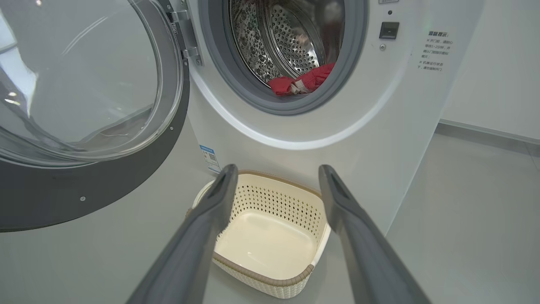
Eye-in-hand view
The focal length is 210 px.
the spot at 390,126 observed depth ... 0.319 m.
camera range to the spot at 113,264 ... 0.495 m.
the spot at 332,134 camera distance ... 0.395 m.
